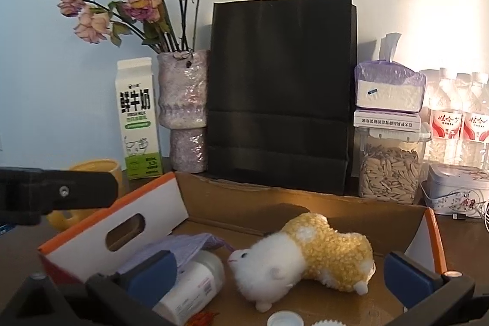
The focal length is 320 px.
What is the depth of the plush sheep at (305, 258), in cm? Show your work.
True span ≈ 13.2 cm
Edge pixels: (233, 271), (371, 247)
Span in the image = √((371 − 233)² + (271 − 247)²) = 140 px
Distance = focal length × true span / span in the image = 320 × 13.2 / 140 = 30.2 cm
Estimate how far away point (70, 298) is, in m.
0.07
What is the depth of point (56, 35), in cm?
77.7
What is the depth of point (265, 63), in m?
0.51
